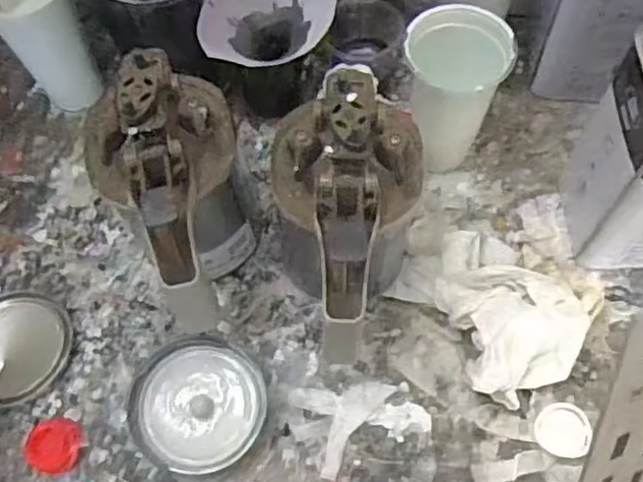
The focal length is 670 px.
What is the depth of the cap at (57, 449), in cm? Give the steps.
Endpoints: (23, 444), (83, 444)
True span ≈ 4.7 cm
Span in pixels = 83 − 23 = 60 px
Depth = focal length × true span ÷ span in pixels = 670 × 4.7 ÷ 60 = 52.5 cm
